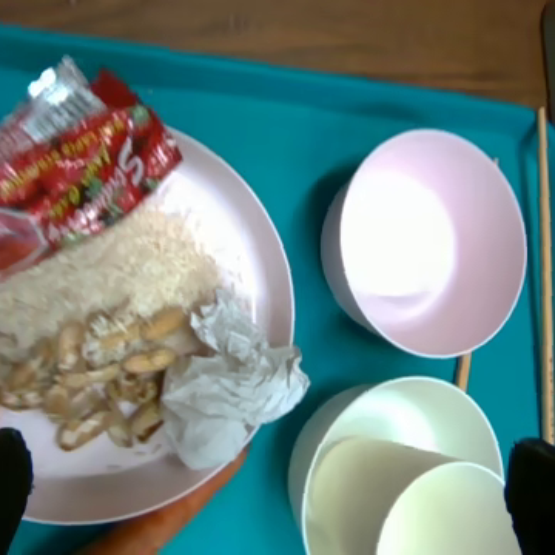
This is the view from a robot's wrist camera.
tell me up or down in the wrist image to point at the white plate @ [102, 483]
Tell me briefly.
Down, in the image.
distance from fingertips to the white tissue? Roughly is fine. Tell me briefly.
approx 5 inches
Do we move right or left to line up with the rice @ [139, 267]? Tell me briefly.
Left, no doubt.
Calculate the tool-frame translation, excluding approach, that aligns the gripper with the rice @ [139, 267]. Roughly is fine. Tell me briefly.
Go 2 inches to the left and 1 inch down.
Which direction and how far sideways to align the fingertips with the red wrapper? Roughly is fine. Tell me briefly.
Best guess: 4 inches to the left.
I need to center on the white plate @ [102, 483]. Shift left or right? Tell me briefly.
That's left.
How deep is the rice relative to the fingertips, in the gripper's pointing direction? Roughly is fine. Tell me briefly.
6 inches from the fingertips.
